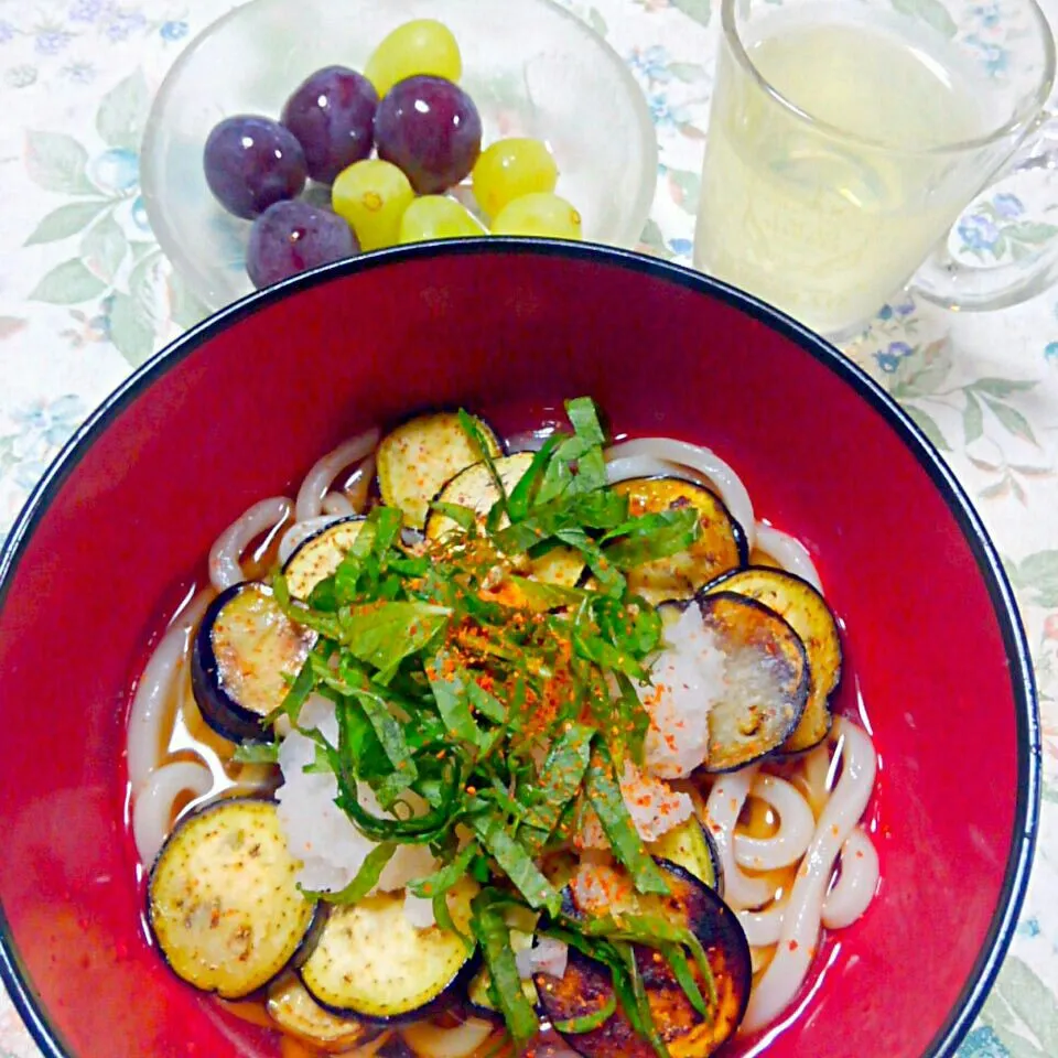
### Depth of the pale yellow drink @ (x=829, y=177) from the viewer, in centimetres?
about 35.0 cm

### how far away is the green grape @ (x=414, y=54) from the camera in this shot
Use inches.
about 15.6 in

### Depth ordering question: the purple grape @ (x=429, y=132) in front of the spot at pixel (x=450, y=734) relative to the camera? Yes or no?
no

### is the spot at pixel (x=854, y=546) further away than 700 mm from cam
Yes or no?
no

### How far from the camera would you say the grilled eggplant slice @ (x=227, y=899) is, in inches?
about 12.3 in

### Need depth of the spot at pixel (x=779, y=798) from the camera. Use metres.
about 0.334 m

